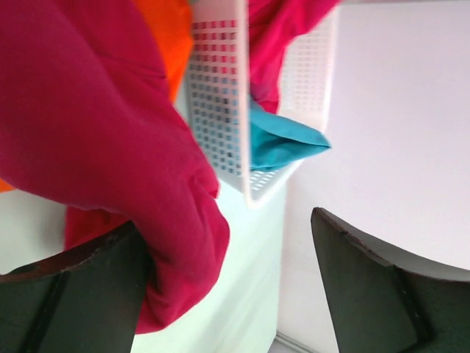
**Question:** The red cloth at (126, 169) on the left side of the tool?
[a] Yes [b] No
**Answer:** a

